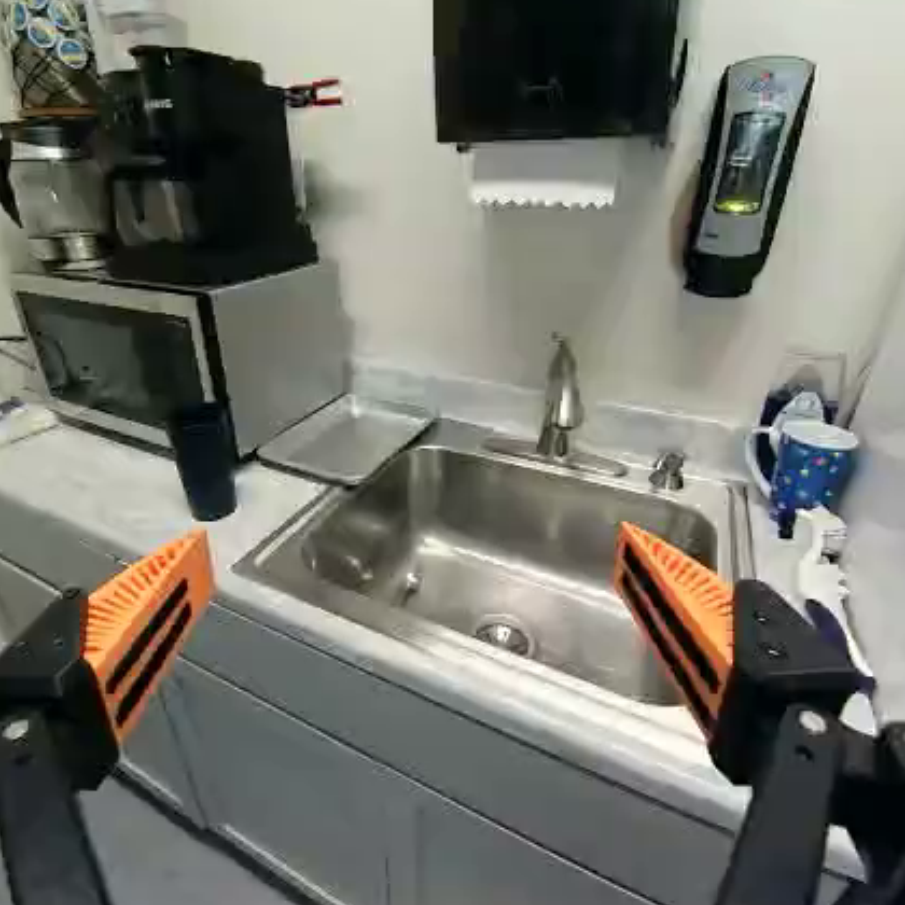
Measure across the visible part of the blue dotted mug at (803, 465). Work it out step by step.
Real span ≈ 14.1 cm
Edges: (789, 516), (816, 421)
Span in pixels = √((816 − 789)² + (516 − 421)²) = 99 px
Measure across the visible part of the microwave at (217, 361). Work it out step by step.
Real span ≈ 61.4 cm
Edges: (38, 368), (346, 357)
Span in pixels = √((346 − 38)² + (368 − 357)²) = 308 px
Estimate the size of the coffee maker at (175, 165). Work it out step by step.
Real span ≈ 29.9 cm
Edges: (104, 168), (289, 161)
Span in pixels = √((289 − 104)² + (168 − 161)²) = 185 px
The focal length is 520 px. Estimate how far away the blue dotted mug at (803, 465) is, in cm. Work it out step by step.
Distance = focal length × real span ÷ span in pixels = 520 × 14.1 ÷ 99 = 74.1 cm
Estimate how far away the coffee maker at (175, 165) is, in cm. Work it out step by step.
Distance = focal length × real span ÷ span in pixels = 520 × 29.9 ÷ 185 = 84.0 cm
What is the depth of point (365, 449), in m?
0.995
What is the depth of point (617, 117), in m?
0.614
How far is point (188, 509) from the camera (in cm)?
82.5
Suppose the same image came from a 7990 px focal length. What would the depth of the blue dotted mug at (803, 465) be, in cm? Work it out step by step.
Distance = focal length × real span ÷ span in pixels = 7990 × 14.1 ÷ 99 = 1138.0 cm
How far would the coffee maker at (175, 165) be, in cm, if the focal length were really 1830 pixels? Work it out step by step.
Distance = focal length × real span ÷ span in pixels = 1830 × 29.9 ÷ 185 = 295.8 cm
